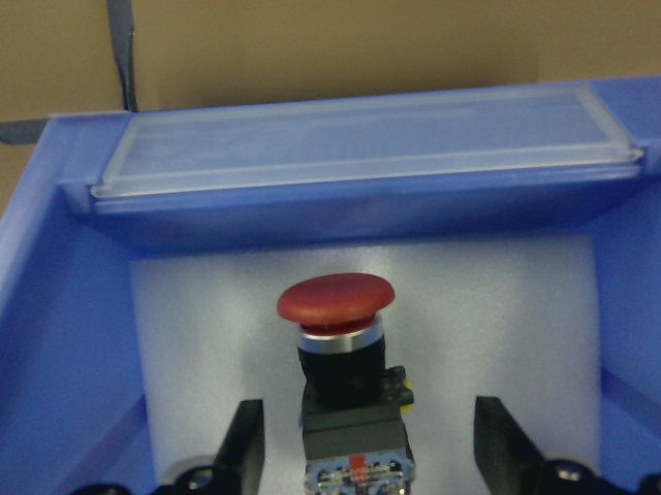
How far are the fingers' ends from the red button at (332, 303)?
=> 4.3 cm
